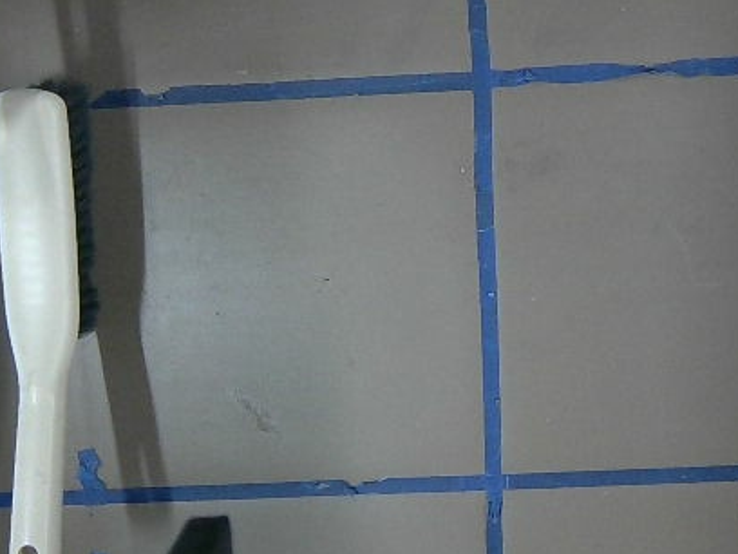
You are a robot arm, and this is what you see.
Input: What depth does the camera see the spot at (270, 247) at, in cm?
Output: 49.0 cm.
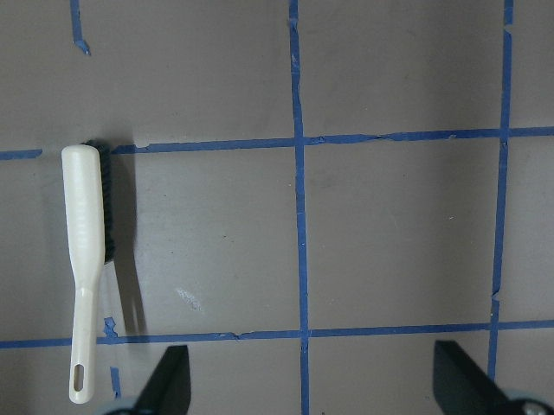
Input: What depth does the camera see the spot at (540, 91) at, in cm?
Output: 45.5 cm.
